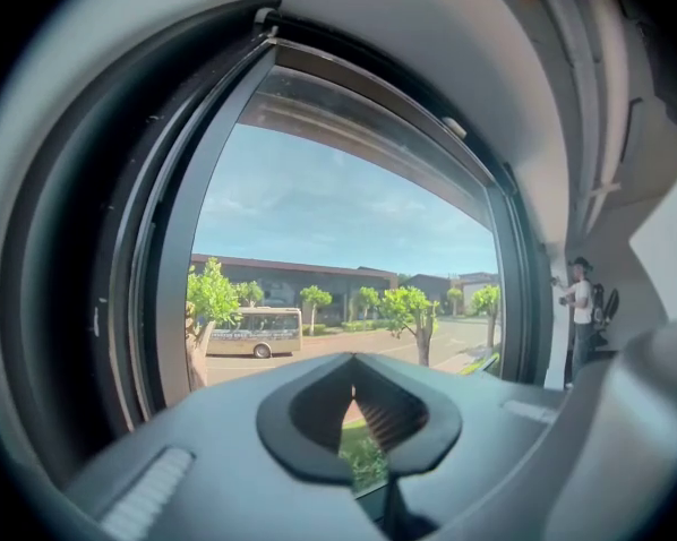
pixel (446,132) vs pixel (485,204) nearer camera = Pixel (446,132).
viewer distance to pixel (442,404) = 4.7 cm.
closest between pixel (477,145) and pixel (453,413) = Pixel (453,413).
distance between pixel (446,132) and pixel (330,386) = 47.6 cm.
